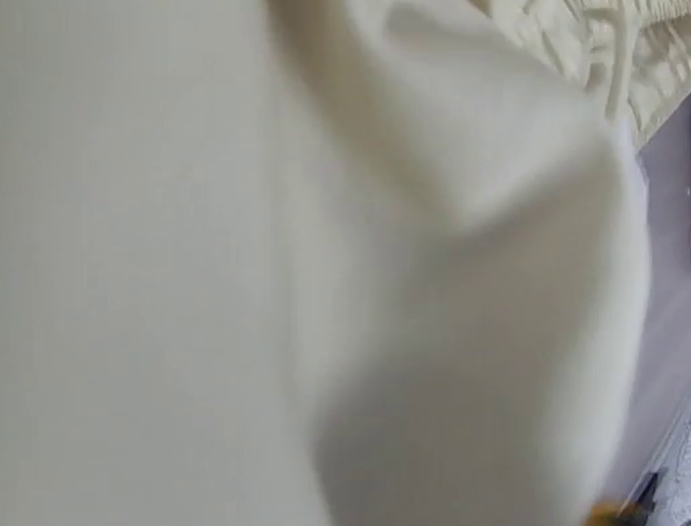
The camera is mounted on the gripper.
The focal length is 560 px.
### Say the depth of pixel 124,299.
The estimated depth of pixel 124,299 from the camera is 84 mm.

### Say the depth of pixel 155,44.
The estimated depth of pixel 155,44 from the camera is 83 mm.

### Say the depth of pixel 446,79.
The estimated depth of pixel 446,79 from the camera is 106 mm.

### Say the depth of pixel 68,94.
The estimated depth of pixel 68,94 from the camera is 74 mm.

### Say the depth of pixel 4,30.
The estimated depth of pixel 4,30 from the camera is 65 mm.

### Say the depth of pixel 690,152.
The estimated depth of pixel 690,152 from the camera is 398 mm.

